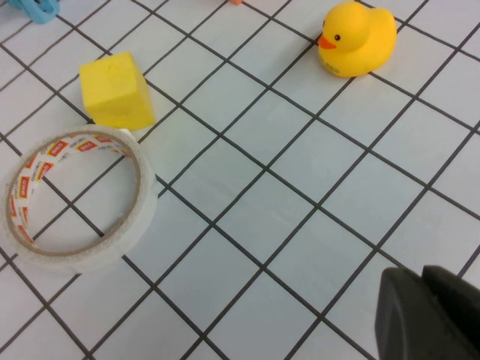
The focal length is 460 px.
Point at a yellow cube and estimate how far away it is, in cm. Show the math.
Position in the image: (117, 101)
Edges: (106, 57), (123, 127)
Span in the image = √((123 − 106)² + (127 − 57)²) = 72 px
Actual span ≈ 4.4 cm
Depth = focal length × actual span / span in the image = 460 × 4.4 / 72 = 28.1 cm
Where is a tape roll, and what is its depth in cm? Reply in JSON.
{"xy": [87, 138], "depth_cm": 28.7}
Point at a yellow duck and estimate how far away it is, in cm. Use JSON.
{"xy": [358, 37], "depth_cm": 26.9}
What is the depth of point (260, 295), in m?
0.240
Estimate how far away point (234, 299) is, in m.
0.241
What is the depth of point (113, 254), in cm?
25.3
